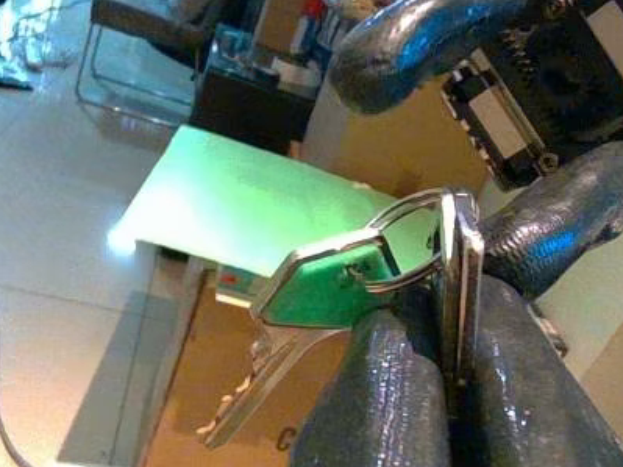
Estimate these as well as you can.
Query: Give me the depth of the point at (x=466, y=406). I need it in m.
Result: 0.069 meters
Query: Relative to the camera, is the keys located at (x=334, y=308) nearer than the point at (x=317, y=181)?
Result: Yep
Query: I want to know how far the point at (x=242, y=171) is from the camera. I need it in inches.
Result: 39.4 inches
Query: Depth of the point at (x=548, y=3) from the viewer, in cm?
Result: 14.6 centimeters
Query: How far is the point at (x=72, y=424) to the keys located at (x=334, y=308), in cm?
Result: 113.1 centimeters
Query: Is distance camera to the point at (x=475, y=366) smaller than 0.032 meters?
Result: Nope
